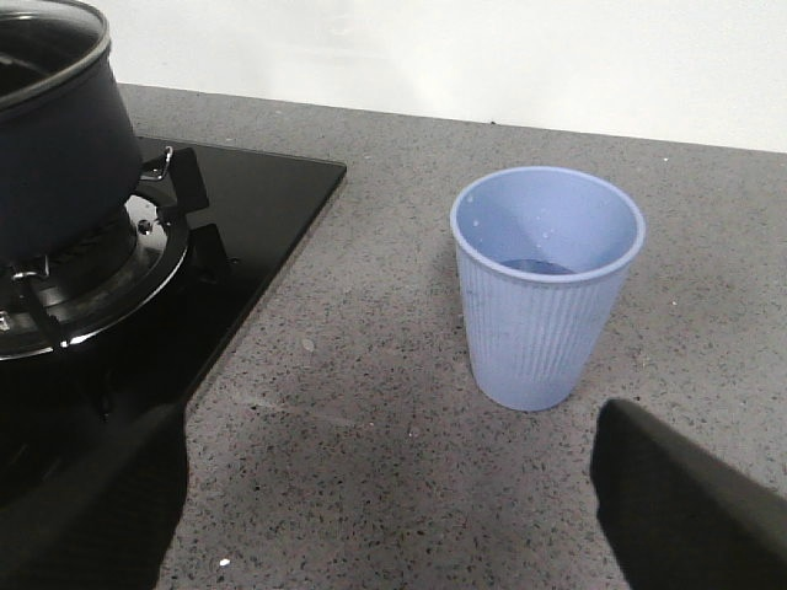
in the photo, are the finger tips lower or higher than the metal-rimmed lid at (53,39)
Lower
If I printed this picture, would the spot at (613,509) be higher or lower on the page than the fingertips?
Lower
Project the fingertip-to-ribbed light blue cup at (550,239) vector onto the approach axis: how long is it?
19.5 centimeters
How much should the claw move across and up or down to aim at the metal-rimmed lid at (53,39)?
Left 20.2 centimeters and up 7.9 centimeters
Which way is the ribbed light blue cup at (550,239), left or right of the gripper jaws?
Right
